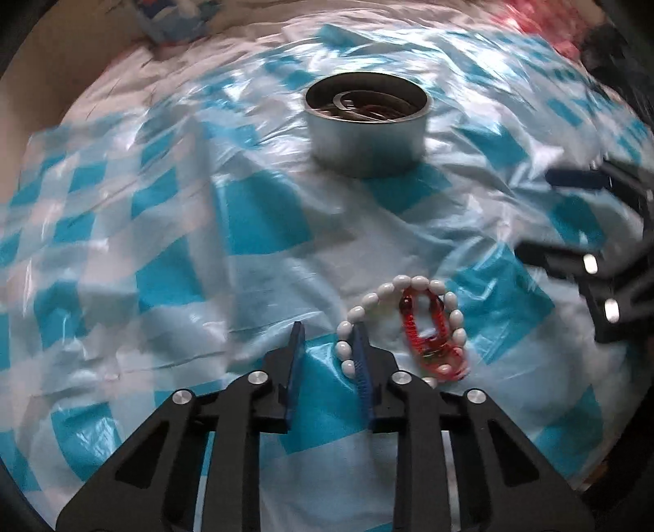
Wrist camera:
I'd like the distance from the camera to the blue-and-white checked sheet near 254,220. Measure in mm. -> Its depth is about 147 mm.
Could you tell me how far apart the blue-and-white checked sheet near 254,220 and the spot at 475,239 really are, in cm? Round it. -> About 14 cm, straight-line.
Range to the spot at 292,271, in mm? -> It's roughly 142 mm from the lens.
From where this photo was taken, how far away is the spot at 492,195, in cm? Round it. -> I'd say 15 cm.
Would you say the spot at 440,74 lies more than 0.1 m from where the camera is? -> Yes
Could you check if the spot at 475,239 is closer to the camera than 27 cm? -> Yes
